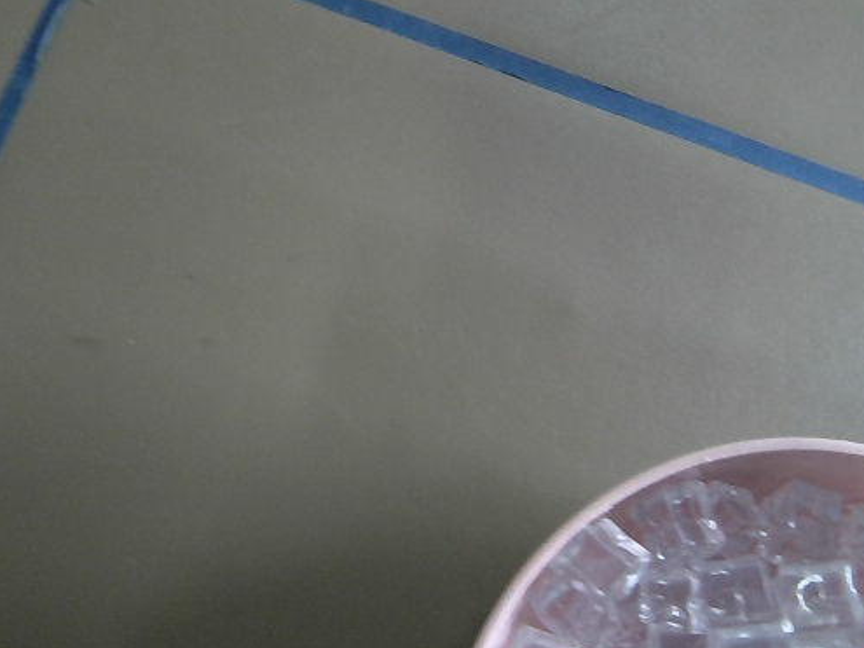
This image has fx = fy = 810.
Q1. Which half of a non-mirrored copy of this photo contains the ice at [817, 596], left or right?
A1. right

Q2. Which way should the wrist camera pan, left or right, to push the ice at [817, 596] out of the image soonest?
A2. left

